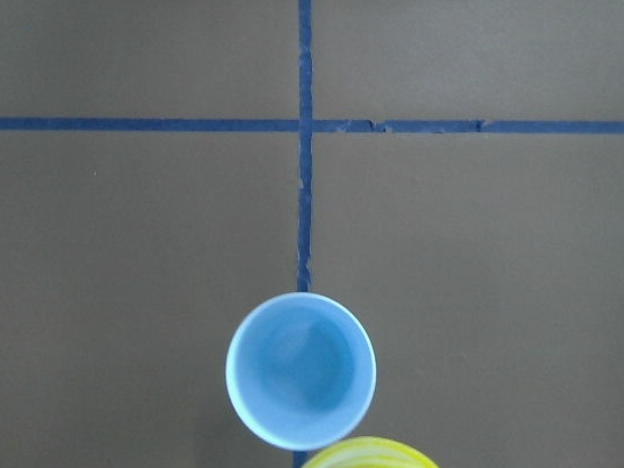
### The cup at (300, 371) — depth? (in meters) Return JSON.
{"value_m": 0.334}

### camera to the spot at pixel (577, 151) distance pls
(in meters) Return JSON.
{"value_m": 0.381}

### Using depth, how far is the spot at pixel (394, 123) from the cup at (300, 371)? (in meters) Return JSON.
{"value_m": 0.189}

